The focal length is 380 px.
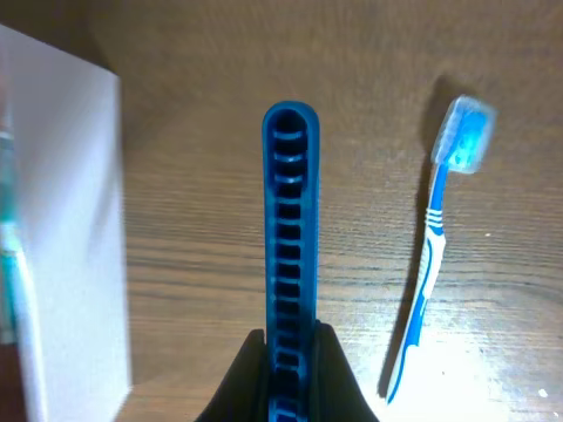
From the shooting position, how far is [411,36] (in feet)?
0.672

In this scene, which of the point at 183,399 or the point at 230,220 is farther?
the point at 183,399

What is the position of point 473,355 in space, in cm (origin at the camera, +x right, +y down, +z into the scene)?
(12.1, 9.2, 24.1)

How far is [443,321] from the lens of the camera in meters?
0.236

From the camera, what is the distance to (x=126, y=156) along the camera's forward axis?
0.694 ft

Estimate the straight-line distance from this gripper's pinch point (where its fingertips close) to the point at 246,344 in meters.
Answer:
0.014

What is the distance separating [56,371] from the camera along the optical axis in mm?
147

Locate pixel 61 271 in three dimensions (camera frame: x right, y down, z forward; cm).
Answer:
(-8.7, 2.4, 14.9)

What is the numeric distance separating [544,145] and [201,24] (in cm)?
20.3

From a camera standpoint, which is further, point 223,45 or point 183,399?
point 183,399

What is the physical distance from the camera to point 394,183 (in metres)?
0.219

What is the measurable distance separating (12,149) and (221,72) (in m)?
0.116

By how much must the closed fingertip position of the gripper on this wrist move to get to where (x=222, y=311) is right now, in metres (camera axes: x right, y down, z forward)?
(-0.034, 0.026, 0.136)

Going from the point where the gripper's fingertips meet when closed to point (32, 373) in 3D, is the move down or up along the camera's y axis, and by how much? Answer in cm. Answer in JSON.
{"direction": "down", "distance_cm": 2.5}

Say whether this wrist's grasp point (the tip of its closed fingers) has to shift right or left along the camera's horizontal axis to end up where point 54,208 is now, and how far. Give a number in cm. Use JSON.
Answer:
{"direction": "left", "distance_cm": 8.4}

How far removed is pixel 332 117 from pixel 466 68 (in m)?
0.077

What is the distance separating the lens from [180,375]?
23.8 centimetres

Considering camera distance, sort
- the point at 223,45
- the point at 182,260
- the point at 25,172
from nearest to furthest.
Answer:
the point at 25,172
the point at 223,45
the point at 182,260

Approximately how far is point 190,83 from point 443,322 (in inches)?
8.13

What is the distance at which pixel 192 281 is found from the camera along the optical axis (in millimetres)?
227

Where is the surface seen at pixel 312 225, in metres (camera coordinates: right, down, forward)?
(0.007, 0.003, 0.087)

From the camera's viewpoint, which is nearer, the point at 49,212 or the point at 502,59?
the point at 49,212

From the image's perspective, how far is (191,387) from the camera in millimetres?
240

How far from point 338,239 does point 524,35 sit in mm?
150

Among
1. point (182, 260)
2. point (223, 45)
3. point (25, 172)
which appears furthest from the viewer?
point (182, 260)

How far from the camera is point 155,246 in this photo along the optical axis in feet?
0.728

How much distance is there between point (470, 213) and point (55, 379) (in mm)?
223
